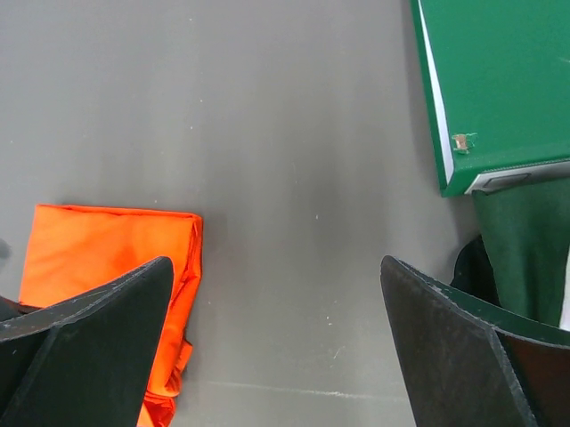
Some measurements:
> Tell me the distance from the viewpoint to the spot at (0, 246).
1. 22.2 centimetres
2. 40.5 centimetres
2.
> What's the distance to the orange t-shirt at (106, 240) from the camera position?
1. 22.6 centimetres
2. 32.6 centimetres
2.
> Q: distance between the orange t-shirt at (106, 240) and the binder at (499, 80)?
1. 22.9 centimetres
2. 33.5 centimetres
2.
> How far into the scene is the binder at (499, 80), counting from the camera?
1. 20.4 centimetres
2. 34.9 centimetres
1.
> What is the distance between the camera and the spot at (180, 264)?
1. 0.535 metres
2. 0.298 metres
2.
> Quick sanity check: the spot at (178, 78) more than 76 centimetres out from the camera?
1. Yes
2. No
2.
